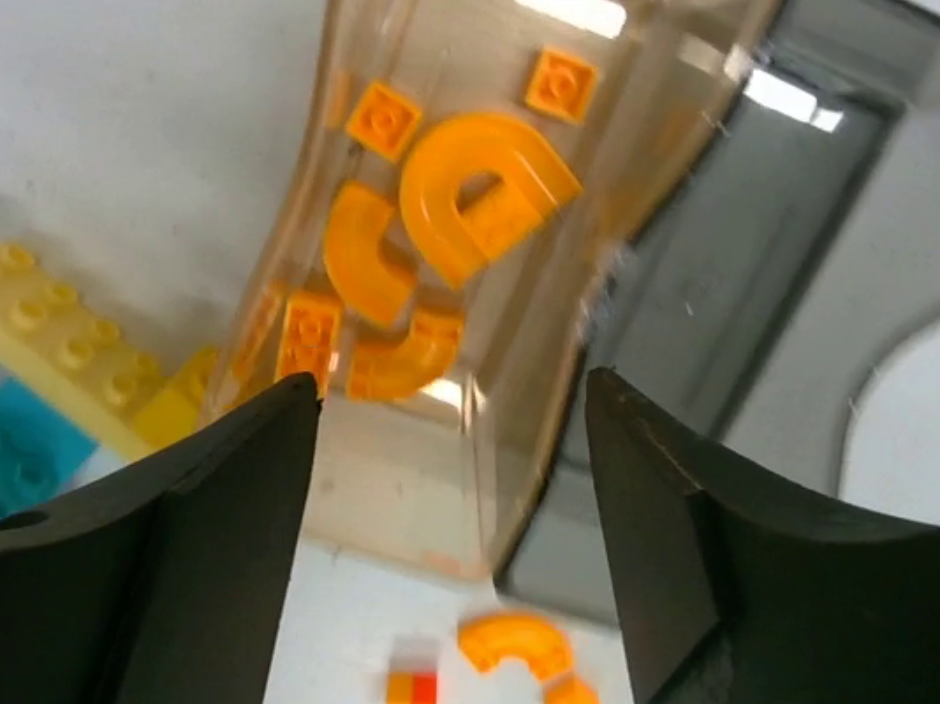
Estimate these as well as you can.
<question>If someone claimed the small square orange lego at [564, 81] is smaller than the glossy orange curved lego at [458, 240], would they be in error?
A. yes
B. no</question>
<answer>B.</answer>
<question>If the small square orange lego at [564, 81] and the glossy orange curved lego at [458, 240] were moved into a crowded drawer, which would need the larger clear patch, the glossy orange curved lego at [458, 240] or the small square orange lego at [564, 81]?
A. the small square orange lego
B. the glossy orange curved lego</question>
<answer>B.</answer>
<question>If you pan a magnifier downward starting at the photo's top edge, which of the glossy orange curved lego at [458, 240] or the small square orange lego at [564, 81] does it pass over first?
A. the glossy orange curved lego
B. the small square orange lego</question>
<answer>B.</answer>
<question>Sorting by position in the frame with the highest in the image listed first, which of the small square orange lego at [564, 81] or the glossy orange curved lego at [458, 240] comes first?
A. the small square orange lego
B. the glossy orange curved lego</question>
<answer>A.</answer>
